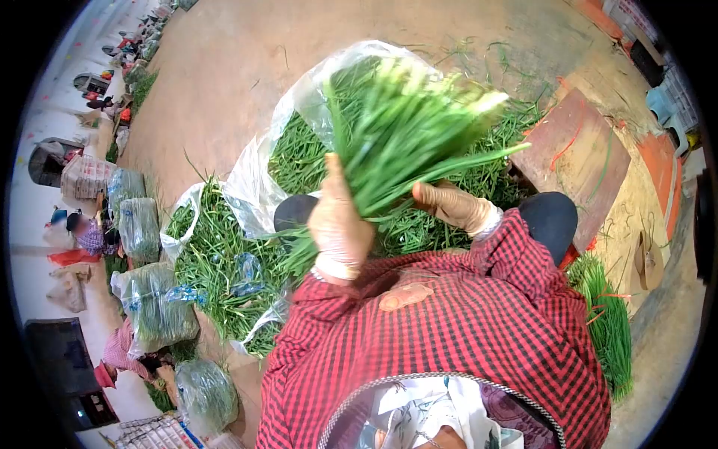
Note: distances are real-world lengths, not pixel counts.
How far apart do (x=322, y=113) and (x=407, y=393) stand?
65.7 centimetres

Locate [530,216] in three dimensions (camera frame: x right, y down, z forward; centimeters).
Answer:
(33.5, -2.2, 36.7)

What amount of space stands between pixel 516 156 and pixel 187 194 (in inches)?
36.76

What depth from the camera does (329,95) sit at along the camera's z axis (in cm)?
62.4

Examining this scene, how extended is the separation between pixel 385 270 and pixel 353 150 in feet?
0.823

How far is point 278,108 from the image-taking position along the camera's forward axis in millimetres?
534

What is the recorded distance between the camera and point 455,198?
27.5 cm

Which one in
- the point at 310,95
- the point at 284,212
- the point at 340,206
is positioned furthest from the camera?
the point at 310,95

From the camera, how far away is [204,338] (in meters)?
1.191

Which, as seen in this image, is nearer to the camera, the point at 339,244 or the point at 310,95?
the point at 339,244

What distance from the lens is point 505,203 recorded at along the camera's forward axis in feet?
2.043

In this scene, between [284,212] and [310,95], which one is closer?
[284,212]

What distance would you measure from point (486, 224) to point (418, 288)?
5.19 inches

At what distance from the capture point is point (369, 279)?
0.445 meters

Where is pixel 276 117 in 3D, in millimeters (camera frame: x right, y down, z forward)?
(-227, -294, 532)

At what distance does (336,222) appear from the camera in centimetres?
30.1

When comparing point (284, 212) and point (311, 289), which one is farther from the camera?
point (284, 212)

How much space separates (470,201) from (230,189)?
523 mm

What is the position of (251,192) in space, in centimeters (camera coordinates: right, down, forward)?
(-26.5, -8.3, 50.4)

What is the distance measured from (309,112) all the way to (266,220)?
326mm

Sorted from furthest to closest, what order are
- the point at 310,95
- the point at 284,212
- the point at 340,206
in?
1. the point at 310,95
2. the point at 284,212
3. the point at 340,206

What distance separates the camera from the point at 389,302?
0.954 ft

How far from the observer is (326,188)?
1.029ft
